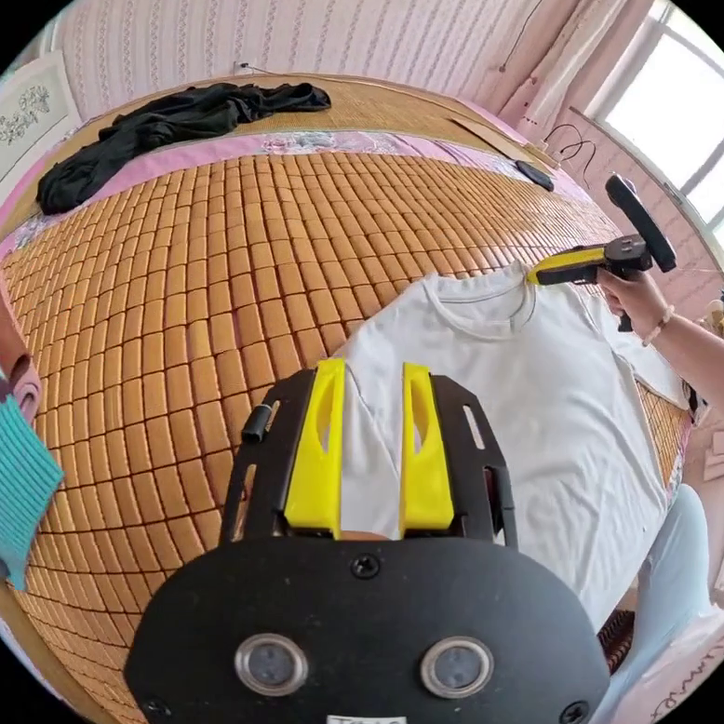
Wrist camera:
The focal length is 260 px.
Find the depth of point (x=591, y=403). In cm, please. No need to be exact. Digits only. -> 30
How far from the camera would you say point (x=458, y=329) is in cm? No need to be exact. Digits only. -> 29
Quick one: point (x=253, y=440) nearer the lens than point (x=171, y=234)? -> Yep
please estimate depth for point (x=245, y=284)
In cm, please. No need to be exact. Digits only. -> 26
